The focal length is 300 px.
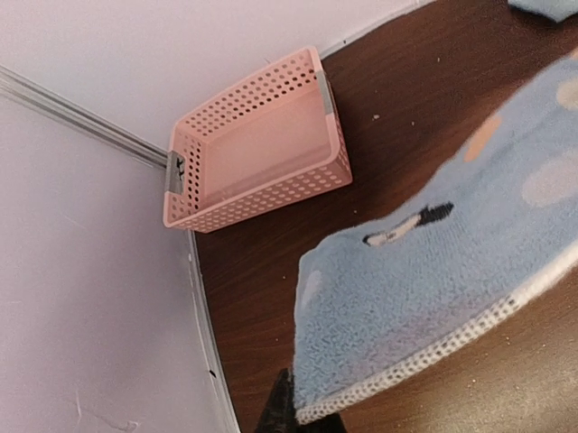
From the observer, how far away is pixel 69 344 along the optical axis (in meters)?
0.30

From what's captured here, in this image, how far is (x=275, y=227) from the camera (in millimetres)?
439

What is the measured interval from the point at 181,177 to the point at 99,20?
306 millimetres

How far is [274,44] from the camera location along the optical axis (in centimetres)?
47.2

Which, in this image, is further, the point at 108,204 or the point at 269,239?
the point at 108,204

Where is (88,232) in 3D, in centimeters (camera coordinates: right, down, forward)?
(-33.2, 1.1, 40.7)

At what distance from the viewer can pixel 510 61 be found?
317 mm

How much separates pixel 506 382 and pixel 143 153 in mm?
732

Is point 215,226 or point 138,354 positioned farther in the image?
point 215,226

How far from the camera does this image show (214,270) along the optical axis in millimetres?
477

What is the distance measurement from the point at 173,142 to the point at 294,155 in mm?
230

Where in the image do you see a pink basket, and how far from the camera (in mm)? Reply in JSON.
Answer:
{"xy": [257, 144], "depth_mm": 495}

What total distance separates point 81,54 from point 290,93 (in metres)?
0.37

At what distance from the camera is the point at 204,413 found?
1.400ft

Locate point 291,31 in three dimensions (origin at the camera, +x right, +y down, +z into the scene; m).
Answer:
(-0.009, -0.338, 0.455)

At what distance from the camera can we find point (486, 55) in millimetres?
338

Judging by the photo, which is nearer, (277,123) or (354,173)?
(354,173)

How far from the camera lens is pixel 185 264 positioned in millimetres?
574
